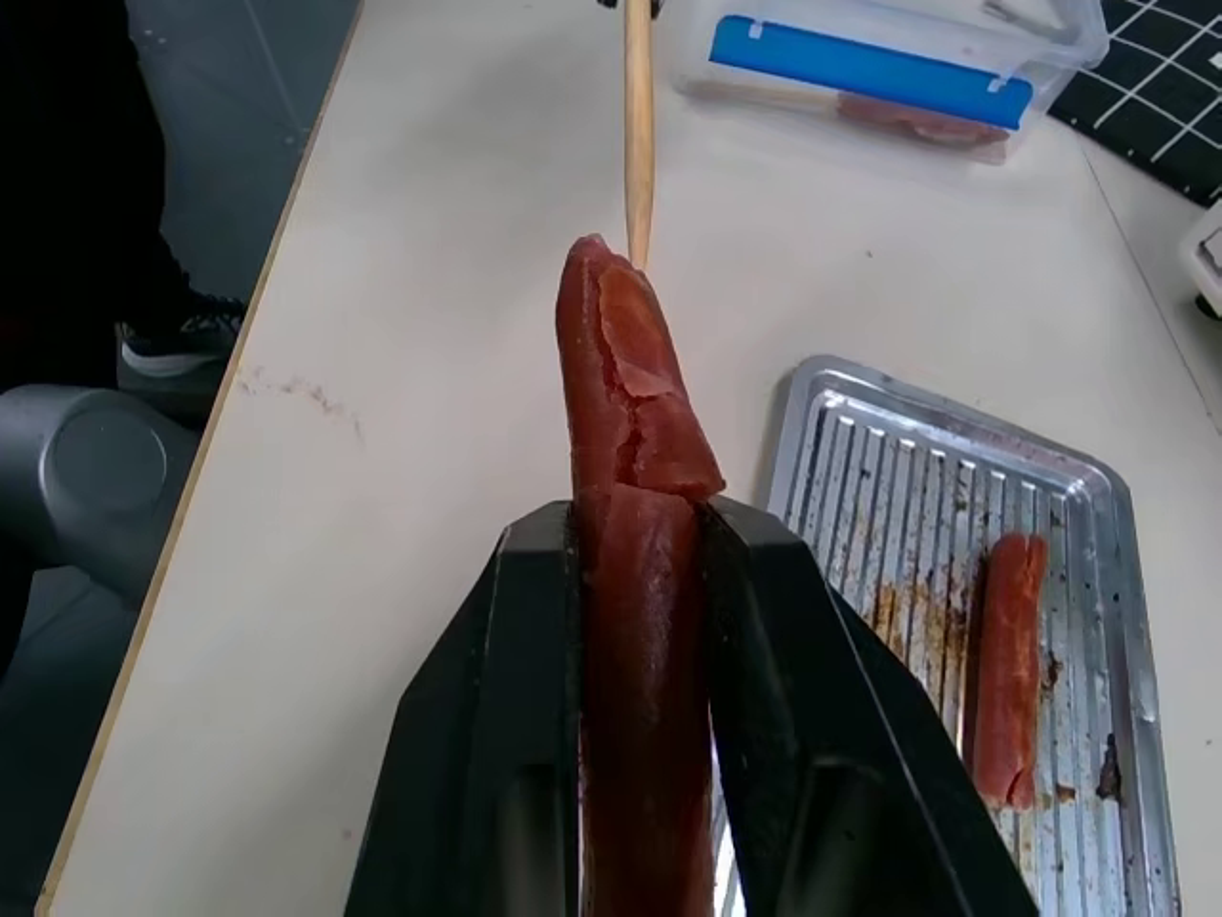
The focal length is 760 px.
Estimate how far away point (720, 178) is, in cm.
36.3
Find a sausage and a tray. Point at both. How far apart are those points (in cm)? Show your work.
Sausage: at (1007, 677), depth ~ 23.9 cm
Tray: at (898, 482), depth ~ 28.4 cm
Gap across the image ~ 6.3 cm
Depth gap = 28.4 - 23.9 = 4.5 cm
Straight-line distance = sqrt(gap across the image**2 + depth gap**2) = sqrt(6.3**2 + 4.5**2) = 7.7 cm
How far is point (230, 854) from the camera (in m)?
0.201
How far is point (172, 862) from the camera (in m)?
0.198
